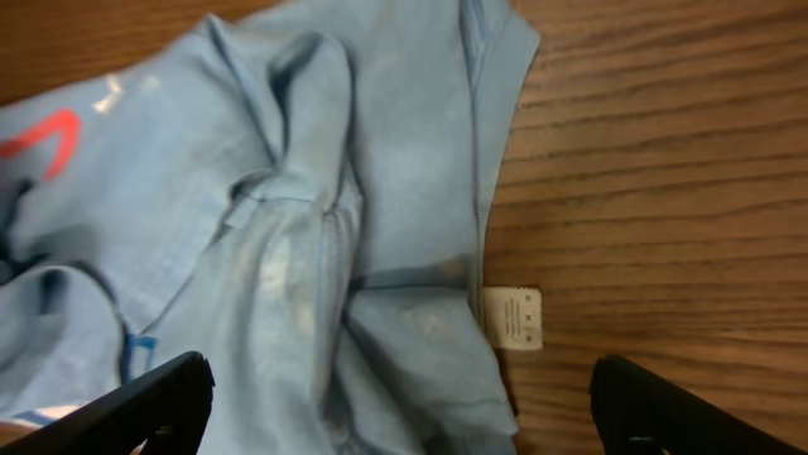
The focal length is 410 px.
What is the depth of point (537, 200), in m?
0.170
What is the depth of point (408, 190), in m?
0.181
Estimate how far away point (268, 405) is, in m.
0.203
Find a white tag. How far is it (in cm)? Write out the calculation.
Position in the image: (511, 303)
Opposite edges: (513, 288), (513, 349)
Size in pixels = 349 − 288 = 61 px
Real size ≈ 2.7 cm
Distance = focal length × real size / size in pixels = 410 × 2.7 / 61 = 18.1 cm
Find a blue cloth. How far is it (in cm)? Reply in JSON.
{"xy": [254, 221], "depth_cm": 19.8}
